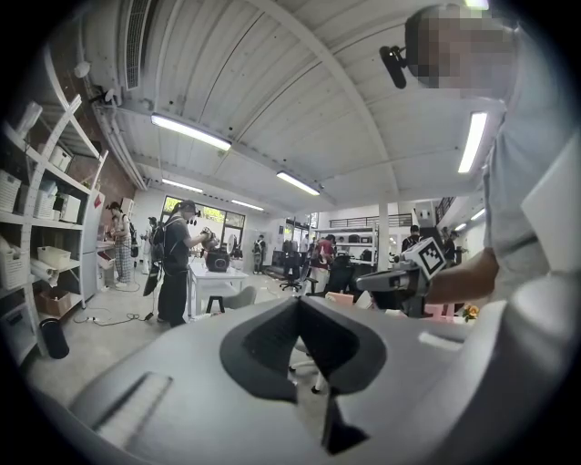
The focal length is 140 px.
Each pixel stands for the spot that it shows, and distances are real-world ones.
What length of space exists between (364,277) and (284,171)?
8.315ft

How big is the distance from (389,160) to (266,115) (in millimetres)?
2058

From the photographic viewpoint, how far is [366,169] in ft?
7.982

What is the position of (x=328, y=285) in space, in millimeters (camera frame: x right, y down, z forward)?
(537, 764, 1845)

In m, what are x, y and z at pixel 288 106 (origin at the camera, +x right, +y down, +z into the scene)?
(-0.034, -1.627, 1.384)

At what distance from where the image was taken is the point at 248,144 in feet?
7.113

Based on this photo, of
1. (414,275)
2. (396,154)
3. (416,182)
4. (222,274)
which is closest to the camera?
(414,275)

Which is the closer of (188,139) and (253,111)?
(253,111)

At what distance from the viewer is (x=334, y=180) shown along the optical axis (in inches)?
124.14

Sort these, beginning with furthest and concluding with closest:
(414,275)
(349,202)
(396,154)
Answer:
(349,202), (396,154), (414,275)

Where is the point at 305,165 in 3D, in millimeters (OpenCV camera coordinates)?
(314, -1411, 2692)

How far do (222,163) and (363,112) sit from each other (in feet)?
9.538

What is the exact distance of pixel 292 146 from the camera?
2.166m

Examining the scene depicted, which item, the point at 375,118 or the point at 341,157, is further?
the point at 341,157

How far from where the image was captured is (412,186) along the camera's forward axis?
2.628 meters

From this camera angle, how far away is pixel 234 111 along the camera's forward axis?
1.459 m

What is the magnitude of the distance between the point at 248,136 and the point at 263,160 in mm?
570

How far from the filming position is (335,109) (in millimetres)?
1344

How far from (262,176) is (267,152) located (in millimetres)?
948

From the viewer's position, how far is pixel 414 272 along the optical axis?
19.7 cm

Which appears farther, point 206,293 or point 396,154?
point 396,154

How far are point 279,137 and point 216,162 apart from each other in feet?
5.577

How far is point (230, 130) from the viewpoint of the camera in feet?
5.982
